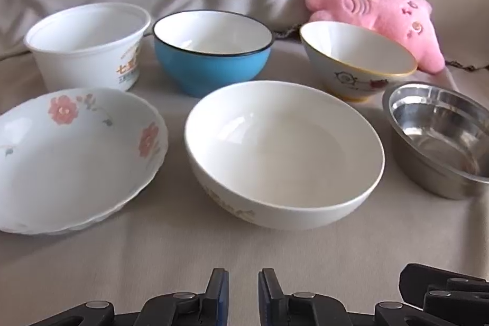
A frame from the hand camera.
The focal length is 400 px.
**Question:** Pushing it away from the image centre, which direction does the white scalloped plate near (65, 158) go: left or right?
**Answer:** left

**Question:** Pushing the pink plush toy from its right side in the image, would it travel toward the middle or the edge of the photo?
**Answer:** the middle

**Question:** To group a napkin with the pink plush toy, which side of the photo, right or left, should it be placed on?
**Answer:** right

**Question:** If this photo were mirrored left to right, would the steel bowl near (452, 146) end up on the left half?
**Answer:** yes

